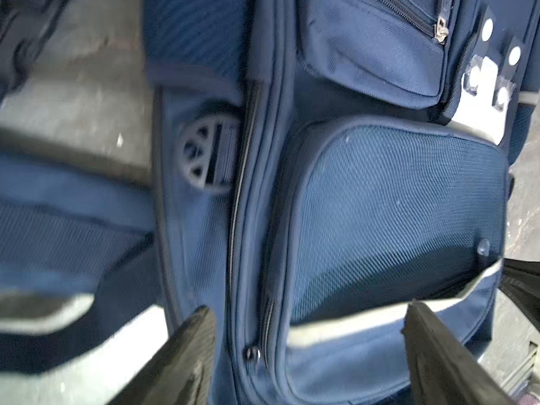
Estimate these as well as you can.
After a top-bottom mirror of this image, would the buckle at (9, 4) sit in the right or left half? Left
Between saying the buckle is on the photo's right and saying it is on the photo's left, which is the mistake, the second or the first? The first
